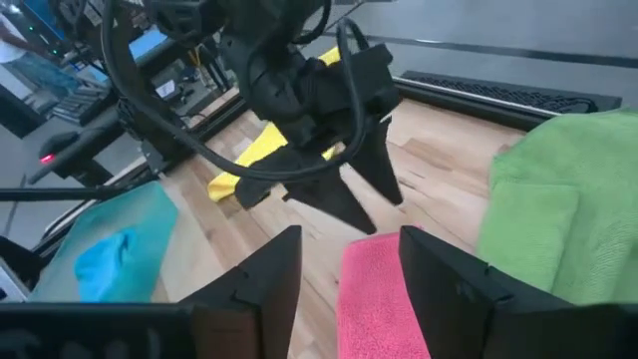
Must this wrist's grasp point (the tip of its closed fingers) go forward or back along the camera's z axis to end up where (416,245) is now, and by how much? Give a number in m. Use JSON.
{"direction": "back", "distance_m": 0.019}

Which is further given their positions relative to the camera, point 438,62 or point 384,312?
point 438,62

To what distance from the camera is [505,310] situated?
0.181 feet

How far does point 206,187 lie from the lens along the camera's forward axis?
2.026ft

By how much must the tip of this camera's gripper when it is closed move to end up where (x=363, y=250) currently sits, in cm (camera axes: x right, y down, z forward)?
(3.5, 5.5, 23.4)

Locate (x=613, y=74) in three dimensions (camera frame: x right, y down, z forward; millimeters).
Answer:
(1319, -483, 1443)

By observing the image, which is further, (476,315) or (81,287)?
(81,287)

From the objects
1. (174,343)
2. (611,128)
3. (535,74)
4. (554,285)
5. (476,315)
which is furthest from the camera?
(535,74)

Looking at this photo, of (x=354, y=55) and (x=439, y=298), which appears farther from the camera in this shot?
(x=354, y=55)

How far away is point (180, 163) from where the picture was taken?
73.3cm

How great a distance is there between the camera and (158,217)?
21.71 inches

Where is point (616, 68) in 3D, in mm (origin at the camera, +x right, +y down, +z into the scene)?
(1344, -514, 1456)

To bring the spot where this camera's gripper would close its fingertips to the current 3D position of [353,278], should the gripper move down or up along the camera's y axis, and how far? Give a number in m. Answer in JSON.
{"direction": "down", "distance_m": 0.082}

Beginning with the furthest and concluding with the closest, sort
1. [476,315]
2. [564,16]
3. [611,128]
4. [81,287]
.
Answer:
[564,16], [81,287], [611,128], [476,315]

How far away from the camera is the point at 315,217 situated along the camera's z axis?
451mm

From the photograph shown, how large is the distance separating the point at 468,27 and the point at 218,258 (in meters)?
2.368

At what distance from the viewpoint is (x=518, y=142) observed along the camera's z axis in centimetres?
38.6

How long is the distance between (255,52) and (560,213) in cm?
31.4

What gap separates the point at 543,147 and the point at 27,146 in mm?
1505

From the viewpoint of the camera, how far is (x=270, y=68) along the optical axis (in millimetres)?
254

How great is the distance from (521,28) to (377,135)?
2218 millimetres

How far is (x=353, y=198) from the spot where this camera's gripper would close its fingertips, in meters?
0.148

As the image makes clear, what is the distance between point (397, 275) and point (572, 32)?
2.116 m

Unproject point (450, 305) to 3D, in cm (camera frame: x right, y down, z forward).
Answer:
(2.9, 2.8, 7.3)

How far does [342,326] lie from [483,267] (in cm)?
27.1

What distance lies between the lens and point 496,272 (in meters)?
0.070

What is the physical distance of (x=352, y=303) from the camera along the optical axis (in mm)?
323
